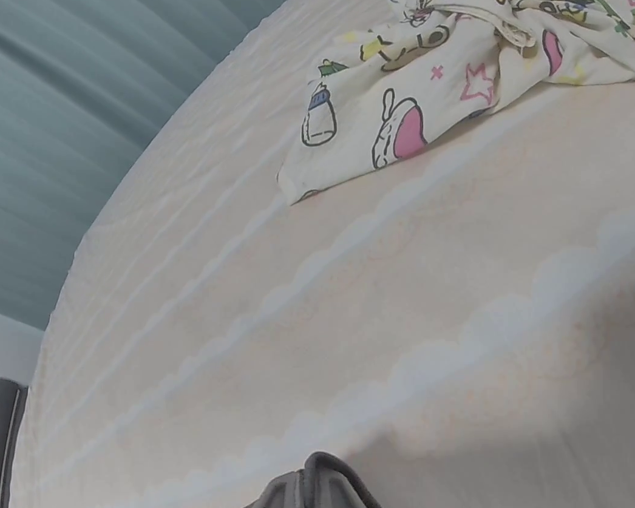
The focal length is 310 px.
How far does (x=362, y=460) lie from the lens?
0.322 ft

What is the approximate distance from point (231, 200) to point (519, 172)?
0.739ft

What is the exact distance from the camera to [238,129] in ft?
1.235

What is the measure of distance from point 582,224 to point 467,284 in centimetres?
4.8

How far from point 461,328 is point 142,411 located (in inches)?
9.28

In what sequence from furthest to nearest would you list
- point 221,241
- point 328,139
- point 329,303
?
1. point 221,241
2. point 328,139
3. point 329,303

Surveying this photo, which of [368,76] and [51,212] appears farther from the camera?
[51,212]

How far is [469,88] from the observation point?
0.137 meters

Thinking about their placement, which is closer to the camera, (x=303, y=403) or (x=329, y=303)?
(x=303, y=403)

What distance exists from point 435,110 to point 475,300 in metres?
0.091

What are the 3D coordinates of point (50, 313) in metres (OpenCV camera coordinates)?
(-1.907, 0.348, 1.772)

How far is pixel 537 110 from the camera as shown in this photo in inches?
5.09

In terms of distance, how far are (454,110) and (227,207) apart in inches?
7.79

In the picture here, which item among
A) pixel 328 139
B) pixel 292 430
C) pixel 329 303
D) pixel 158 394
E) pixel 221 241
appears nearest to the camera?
pixel 292 430

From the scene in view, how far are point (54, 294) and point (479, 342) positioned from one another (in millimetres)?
2429

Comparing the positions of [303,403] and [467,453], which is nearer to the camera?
[467,453]

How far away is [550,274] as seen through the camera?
0.094m

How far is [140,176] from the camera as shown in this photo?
29.96 inches

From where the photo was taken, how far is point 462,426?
0.086m

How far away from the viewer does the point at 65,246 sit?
153.4 centimetres

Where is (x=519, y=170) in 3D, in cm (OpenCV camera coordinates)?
(8.4, -3.8, 12.1)

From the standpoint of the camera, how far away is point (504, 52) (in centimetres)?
13.2

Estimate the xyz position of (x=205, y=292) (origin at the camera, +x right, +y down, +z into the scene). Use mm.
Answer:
(-84, 28, 228)
